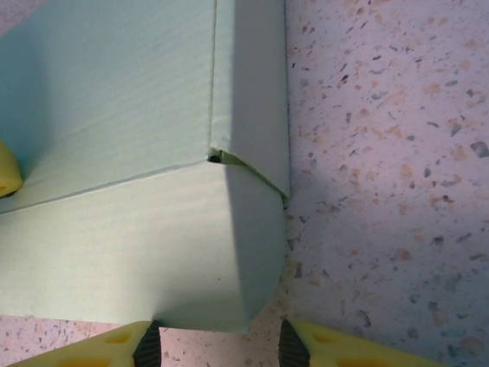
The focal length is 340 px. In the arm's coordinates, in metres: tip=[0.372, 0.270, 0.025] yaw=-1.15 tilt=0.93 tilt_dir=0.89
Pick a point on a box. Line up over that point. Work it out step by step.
Box: at (127, 165)
Spot straight below the gripper: (220, 337)
Offset right in the picture ≈ -0.016 m
Offset up in the picture ≈ 0.047 m
Picture right, in the arm's axes = (cos(yaw), sin(yaw)) = (cos(-1.15), sin(-1.15)) = (0.408, -0.913)
Picture up, in the arm's axes = (-sin(yaw), cos(yaw)) = (0.913, 0.408)
Move = offset right × picture right + offset up × picture up = -0.016 × (0.408, -0.913) + 0.047 × (0.913, 0.408) = (0.036, 0.034) m
New position = tip + move = (0.372, 0.270) + (0.036, 0.034) = (0.408, 0.304) m
Length of the move = √(0.036² + 0.034²) = 0.050 m
Lined up to begin with (within 0.02 m)? 0.050 ≥ 0.02, so no
